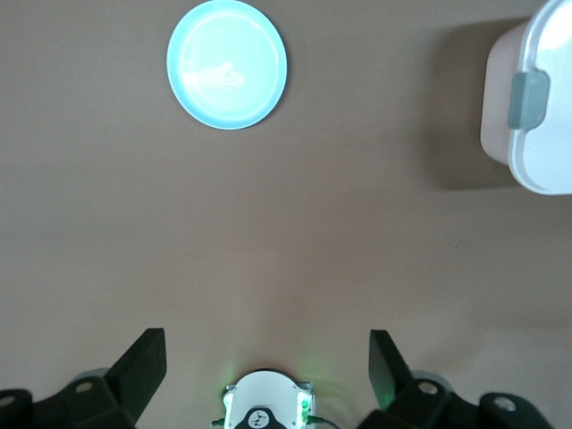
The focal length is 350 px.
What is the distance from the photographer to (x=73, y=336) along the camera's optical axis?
723 millimetres

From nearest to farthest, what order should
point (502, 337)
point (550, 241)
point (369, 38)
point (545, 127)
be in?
point (545, 127) < point (369, 38) < point (550, 241) < point (502, 337)

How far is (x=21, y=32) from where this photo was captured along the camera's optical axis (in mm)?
540

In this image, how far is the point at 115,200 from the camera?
0.62m

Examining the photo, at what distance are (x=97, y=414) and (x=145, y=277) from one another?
63.2cm

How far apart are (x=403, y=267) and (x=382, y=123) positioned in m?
0.27

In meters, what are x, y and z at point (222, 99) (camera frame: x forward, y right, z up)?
(0.557, -0.106, 0.191)

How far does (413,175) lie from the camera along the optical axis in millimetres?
591

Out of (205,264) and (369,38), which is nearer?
(369,38)

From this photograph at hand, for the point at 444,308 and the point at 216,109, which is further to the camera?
the point at 444,308

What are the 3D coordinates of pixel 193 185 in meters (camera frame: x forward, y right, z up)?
(0.610, -0.168, 0.058)

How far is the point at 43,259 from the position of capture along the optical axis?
0.67 m

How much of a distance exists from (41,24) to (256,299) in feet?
1.90

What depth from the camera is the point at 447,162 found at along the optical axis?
1.907ft

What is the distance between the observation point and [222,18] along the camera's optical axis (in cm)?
51.5

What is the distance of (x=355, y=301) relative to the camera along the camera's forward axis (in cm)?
67.4

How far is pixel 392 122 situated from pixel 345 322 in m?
0.39

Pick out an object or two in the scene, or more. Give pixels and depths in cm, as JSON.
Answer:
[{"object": "box", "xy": [536, 98], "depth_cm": 40.0}]
